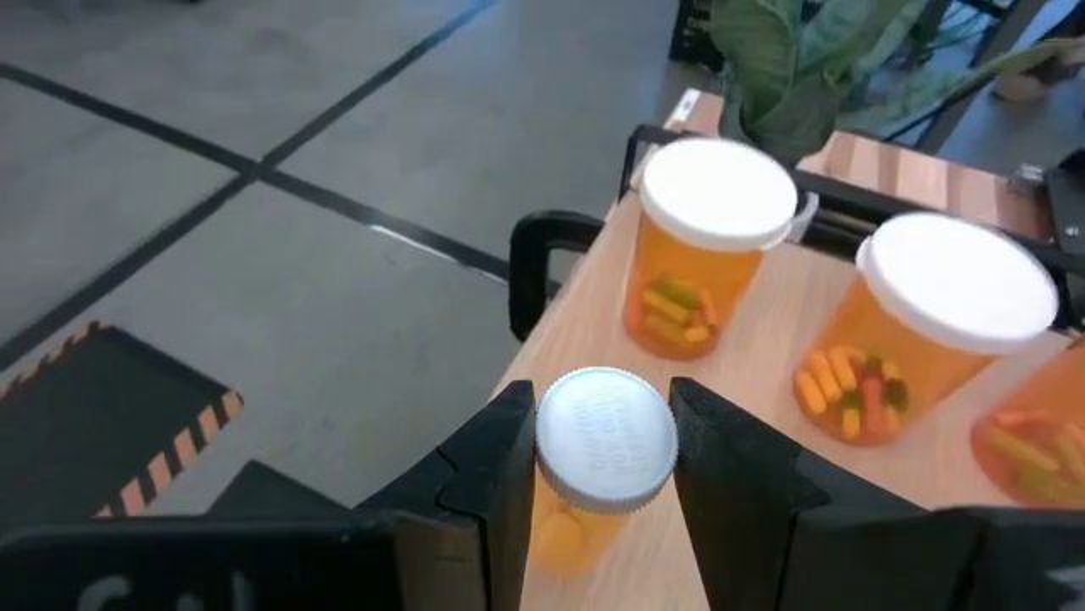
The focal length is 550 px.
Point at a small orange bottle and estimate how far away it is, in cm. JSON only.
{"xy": [717, 189], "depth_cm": 15.6}
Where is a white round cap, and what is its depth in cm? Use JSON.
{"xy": [955, 279], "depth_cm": 13.7}
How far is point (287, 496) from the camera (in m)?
0.582
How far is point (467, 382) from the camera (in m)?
1.344
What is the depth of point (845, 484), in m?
0.064
